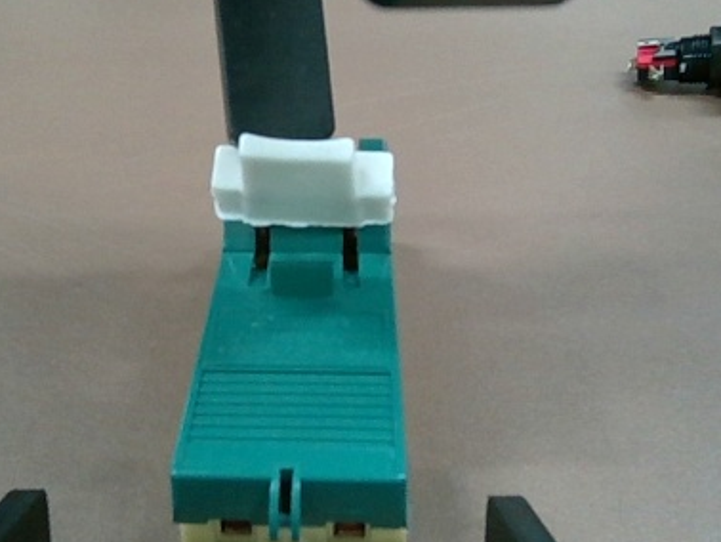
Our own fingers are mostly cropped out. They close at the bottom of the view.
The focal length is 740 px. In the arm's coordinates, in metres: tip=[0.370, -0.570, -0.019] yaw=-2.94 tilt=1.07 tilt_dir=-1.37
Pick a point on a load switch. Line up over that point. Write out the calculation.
Load switch: pixel (296, 397)
Going straight down, the gripper lands at: (272, 535)
Error right in the picture: about 0.007 m
Error up in the picture: about 0.004 m
Picture right, in the arm's axes = (cos(yaw), sin(yaw)) = (cos(-2.94), sin(-2.94)) = (-0.980, -0.200)
Picture up, in the arm's axes = (-sin(yaw), cos(yaw)) = (0.200, -0.980)
Move = error right * picture right + error up * picture up = 0.007 * (-0.980, -0.200) + 0.004 * (0.200, -0.980) = (-0.006, -0.005) m
New position = tip + move = (0.370, -0.570) + (-0.006, -0.005) = (0.364, -0.575) m
Length of the move = sqrt((-0.006)^2 + (-0.005)^2) = 0.008 m
Lined up already (within 0.02 m)? 0.008 < 0.02, so yes
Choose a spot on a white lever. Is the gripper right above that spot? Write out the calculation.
White lever: pixel (304, 186)
Going straight down, the gripper lands at: (272, 535)
Error right in the picture: about 0.008 m
Error up in the picture: about 0.050 m
Picture right, in the arm's axes = (cos(yaw), sin(yaw)) = (cos(-2.94), sin(-2.94)) = (-0.980, -0.200)
Picture up, in the arm's axes = (-sin(yaw), cos(yaw)) = (0.200, -0.980)
Move = error right * picture right + error up * picture up = 0.008 * (-0.980, -0.200) + 0.050 * (0.200, -0.980) = (0.002, -0.051) m
New position = tip + move = (0.370, -0.570) + (0.002, -0.051) = (0.372, -0.621) m
Length of the move = sqrt(0.002^2 + (-0.051)^2) = 0.051 m
Lined up (within 0.02 m)? 0.051 >= 0.02, so no
